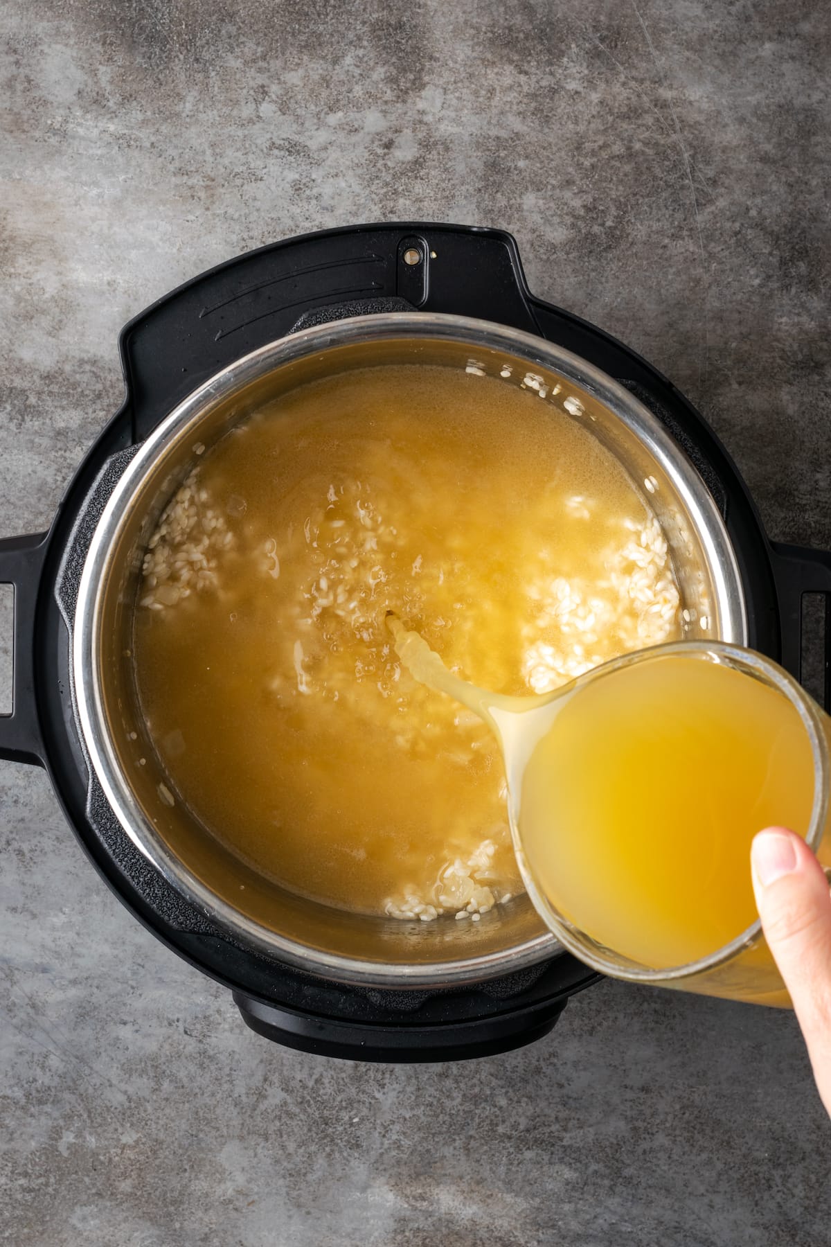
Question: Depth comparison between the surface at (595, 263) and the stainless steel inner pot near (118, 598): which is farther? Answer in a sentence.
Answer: It would be the surface at (595, 263).

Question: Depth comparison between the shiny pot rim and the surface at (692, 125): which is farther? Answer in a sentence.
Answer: It would be the surface at (692, 125).

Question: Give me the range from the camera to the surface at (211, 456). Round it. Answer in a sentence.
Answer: I'd estimate 52 centimetres.

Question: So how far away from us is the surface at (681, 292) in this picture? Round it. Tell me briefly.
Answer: 58 centimetres or so.

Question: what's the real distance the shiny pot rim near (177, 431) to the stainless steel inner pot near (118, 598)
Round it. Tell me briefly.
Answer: 7 centimetres or so.

